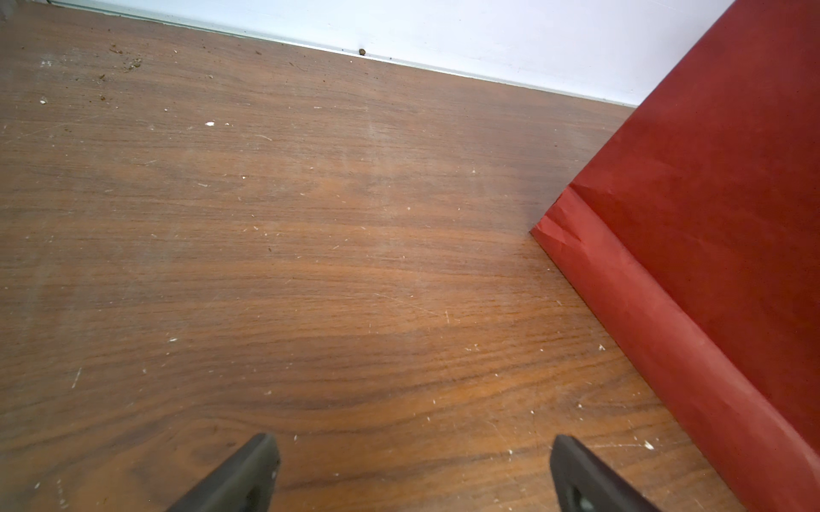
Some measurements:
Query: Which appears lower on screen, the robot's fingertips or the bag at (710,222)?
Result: the robot's fingertips
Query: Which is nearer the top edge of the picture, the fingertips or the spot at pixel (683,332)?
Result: the spot at pixel (683,332)
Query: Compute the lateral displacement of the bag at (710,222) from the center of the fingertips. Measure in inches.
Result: right 6
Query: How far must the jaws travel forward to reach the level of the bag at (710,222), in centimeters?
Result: 8
